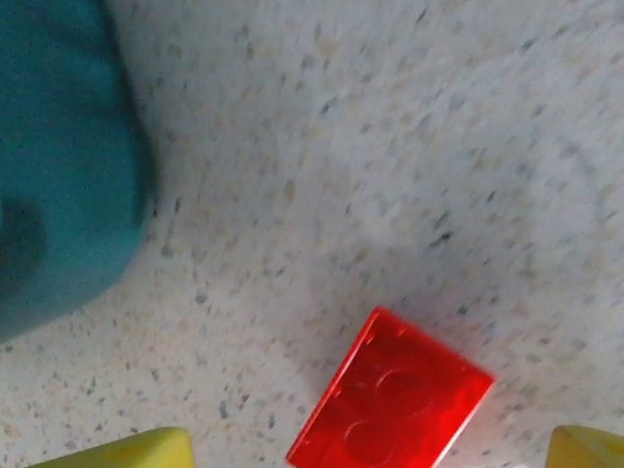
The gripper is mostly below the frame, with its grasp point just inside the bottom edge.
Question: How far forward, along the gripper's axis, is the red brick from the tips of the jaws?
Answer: 2.0 cm

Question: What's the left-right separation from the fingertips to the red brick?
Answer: 0.6 cm to the right

